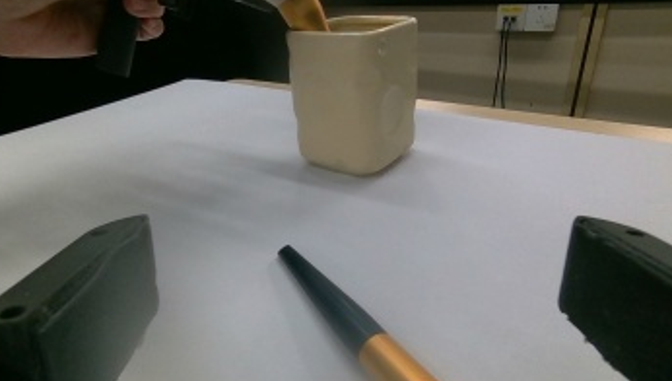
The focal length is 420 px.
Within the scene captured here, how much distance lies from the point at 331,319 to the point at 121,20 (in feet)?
0.886

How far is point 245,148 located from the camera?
40.6cm

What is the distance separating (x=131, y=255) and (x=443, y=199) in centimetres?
25.0

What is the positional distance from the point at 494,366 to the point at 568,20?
1.378 m

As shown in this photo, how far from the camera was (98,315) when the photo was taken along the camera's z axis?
2.55 inches

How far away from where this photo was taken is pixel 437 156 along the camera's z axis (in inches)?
14.23

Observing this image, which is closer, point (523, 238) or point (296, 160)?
point (523, 238)

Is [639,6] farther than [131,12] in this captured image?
Yes

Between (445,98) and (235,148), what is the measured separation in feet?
4.208

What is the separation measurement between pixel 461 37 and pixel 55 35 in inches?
53.28

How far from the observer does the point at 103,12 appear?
0.313 m

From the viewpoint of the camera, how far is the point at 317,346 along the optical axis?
0.188m

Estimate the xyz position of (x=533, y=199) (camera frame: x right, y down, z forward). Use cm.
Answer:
(13.3, 0.6, 29.0)

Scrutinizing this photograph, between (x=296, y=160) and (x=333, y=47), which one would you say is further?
(x=296, y=160)

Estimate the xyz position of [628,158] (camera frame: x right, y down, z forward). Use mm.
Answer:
(226, -25, 334)

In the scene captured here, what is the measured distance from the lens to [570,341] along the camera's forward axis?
183mm

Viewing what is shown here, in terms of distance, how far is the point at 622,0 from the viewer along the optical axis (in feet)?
2.941

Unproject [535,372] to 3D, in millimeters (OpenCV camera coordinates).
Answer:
(80, 73, 171)

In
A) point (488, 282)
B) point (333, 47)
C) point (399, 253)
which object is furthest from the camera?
point (333, 47)

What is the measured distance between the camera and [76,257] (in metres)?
0.067

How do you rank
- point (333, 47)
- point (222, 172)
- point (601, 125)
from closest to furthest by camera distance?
point (333, 47), point (222, 172), point (601, 125)

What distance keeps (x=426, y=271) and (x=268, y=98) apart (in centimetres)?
39.2

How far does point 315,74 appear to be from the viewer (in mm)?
309
